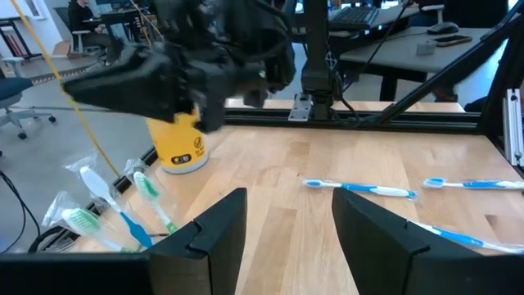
Query: Lateral offset, tool tip to the toothbrush at x=97, y=185?
A. 160 millimetres to the left B. 160 millimetres to the right
Result: A. 160 millimetres to the left
Query: Would the hand remain short of the toothbrush at x=97, y=185 following a 200 millimetres forward move along its axis?
A. Yes B. No
Result: B. No
